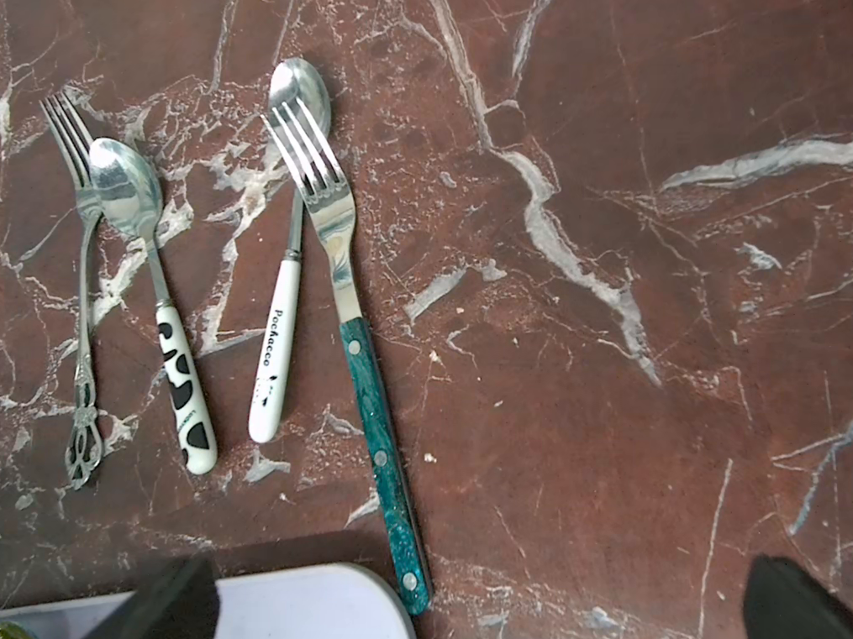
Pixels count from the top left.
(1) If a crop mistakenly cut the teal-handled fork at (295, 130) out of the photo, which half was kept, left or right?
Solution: right
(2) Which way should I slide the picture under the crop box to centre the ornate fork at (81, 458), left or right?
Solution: right
